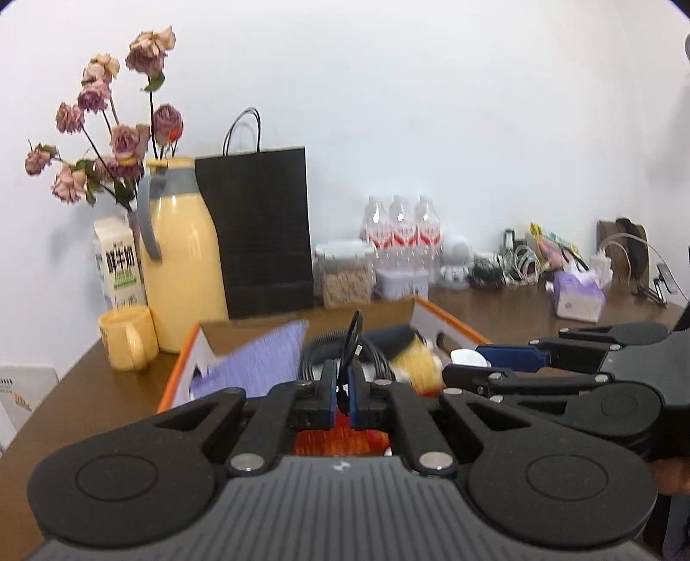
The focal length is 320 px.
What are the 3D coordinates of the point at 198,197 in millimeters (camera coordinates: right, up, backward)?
(-236, 148, -474)

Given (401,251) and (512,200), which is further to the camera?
(512,200)

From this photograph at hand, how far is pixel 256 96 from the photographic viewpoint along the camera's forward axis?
620 millimetres

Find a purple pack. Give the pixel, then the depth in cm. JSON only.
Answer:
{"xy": [258, 359], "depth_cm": 27.3}

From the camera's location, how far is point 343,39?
612 millimetres

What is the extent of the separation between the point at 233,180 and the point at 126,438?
59.5cm

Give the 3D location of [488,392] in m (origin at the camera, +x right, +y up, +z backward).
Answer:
(0.083, -0.059, -0.163)

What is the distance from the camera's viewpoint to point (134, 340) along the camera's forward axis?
0.385 meters

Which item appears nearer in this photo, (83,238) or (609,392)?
(609,392)

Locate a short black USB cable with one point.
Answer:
(352, 346)

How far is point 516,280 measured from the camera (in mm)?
775

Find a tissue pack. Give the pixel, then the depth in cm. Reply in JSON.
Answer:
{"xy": [577, 295], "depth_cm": 51.3}

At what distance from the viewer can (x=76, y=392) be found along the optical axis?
33.7 cm

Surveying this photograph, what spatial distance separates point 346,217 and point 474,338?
47.7 cm

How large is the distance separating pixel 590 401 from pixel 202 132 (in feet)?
2.558

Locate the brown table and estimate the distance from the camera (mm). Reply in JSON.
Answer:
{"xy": [86, 388], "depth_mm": 352}

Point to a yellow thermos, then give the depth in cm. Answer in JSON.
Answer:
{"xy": [180, 258], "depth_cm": 44.8}

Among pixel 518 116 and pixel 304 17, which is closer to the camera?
pixel 304 17

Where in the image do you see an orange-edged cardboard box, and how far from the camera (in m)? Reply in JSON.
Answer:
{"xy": [449, 321], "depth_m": 0.399}

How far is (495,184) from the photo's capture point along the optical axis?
2.602ft

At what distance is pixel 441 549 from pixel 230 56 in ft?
2.759

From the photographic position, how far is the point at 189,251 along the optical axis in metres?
0.455

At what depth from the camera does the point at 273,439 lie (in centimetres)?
6.6
